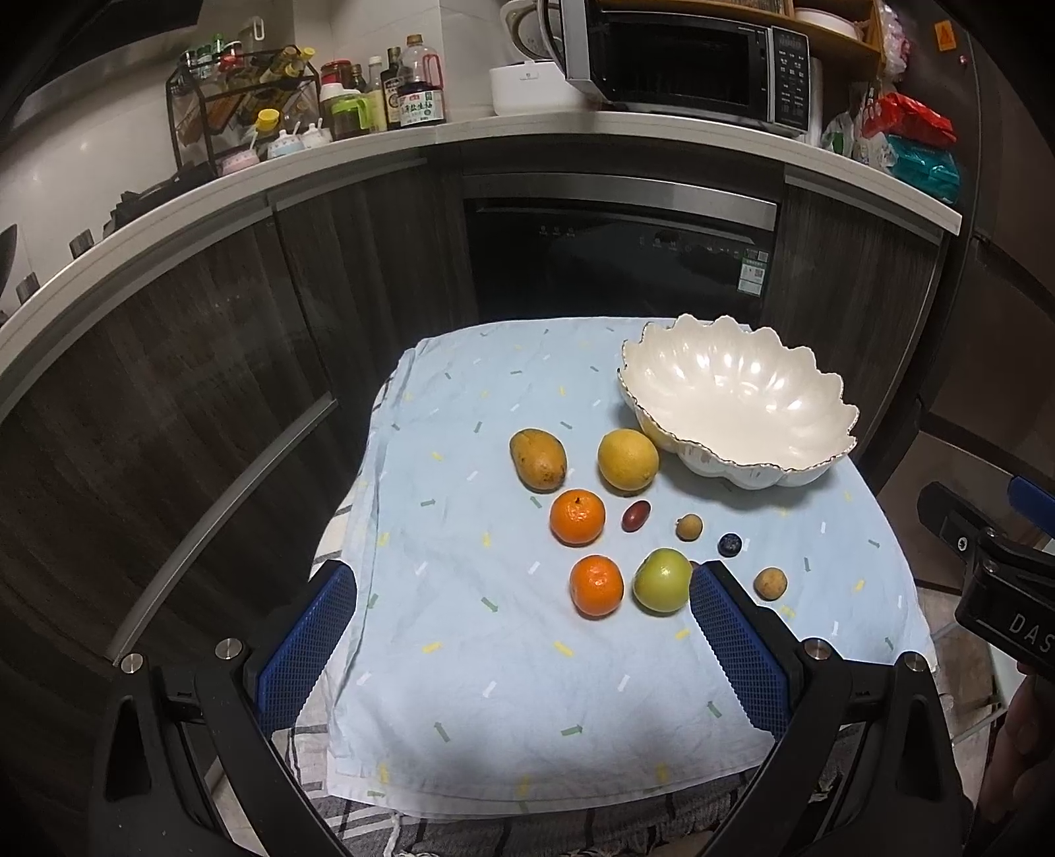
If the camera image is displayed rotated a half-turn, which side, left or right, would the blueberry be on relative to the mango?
left
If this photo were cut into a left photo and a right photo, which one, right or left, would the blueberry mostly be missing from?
left
